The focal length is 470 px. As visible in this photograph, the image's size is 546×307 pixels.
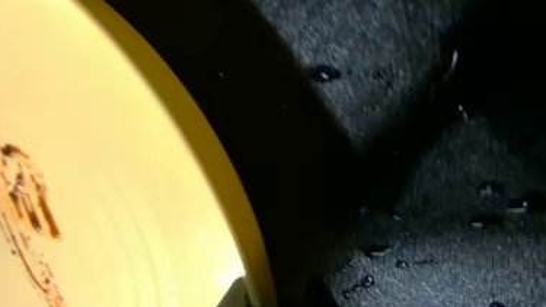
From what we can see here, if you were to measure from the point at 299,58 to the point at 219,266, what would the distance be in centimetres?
5.0

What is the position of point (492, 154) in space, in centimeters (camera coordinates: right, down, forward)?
(3.6, 0.0, 7.8)

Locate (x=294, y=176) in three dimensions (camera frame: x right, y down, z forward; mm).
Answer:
(5, 5, 100)

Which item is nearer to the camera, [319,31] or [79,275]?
[319,31]

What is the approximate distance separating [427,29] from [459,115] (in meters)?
0.015

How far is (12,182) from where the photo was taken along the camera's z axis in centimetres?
13.2

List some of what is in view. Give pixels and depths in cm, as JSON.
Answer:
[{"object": "plate", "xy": [2, 204], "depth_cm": 13.8}]

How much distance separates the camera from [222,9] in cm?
8.8

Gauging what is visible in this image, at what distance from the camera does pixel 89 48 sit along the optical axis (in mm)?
99

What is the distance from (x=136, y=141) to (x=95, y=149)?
0.045ft

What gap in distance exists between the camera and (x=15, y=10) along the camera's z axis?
0.343 feet

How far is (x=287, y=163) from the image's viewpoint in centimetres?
9.9

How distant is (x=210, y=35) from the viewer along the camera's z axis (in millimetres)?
93

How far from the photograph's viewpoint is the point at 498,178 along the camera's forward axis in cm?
7.9

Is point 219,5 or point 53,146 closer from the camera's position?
point 219,5

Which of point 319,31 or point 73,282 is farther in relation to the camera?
point 73,282

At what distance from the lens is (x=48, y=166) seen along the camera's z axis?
0.122m

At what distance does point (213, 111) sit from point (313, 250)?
0.127 ft
